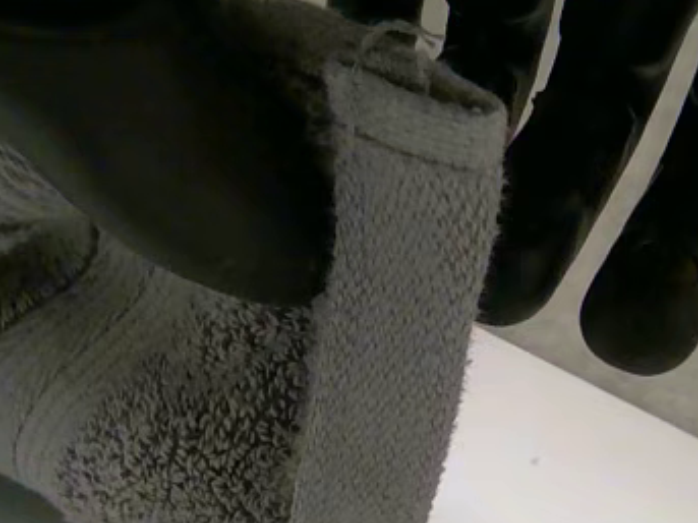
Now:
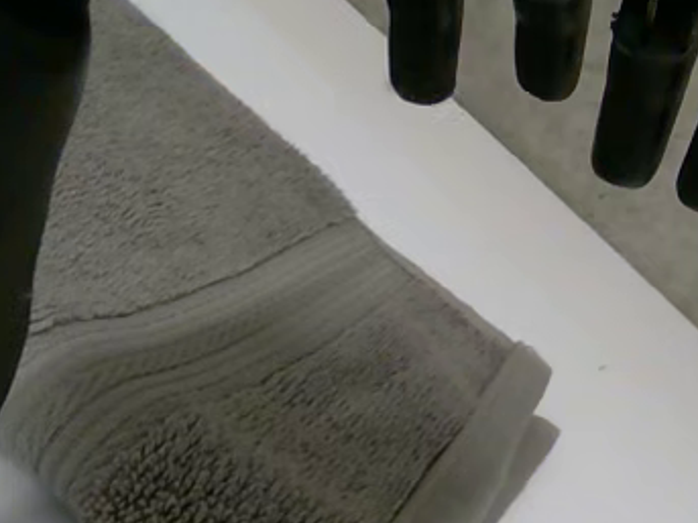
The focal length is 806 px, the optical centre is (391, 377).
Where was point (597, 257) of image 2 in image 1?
[511, 362]
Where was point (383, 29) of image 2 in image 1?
hidden
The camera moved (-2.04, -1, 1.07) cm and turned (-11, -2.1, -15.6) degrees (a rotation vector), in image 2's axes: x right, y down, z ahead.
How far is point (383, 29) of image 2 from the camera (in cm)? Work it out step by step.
Same point in image 1: hidden, so can't triangulate
Depth ≈ 63.8 cm
